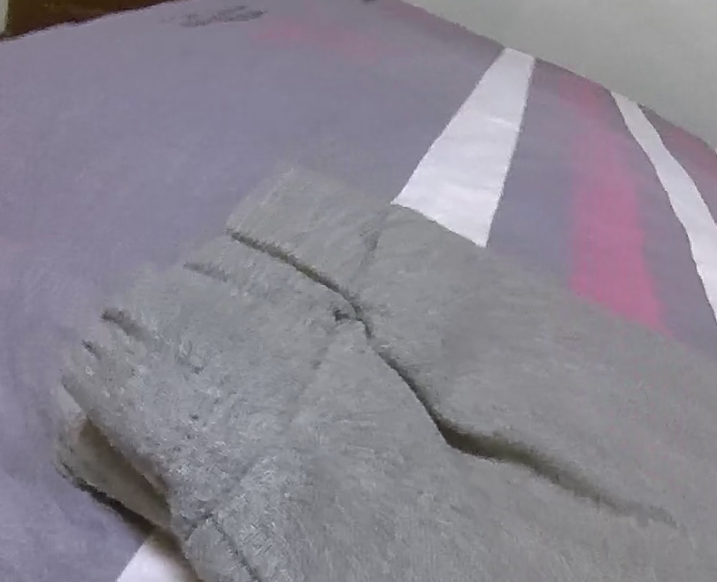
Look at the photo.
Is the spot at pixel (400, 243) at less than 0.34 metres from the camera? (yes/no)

Yes

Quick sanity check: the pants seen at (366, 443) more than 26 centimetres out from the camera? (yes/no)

No

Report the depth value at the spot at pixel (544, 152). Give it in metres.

0.498 metres

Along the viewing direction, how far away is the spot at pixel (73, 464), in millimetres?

142 millimetres

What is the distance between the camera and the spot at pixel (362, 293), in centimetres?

18.6 centimetres

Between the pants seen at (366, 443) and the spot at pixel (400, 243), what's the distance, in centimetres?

9.9 centimetres

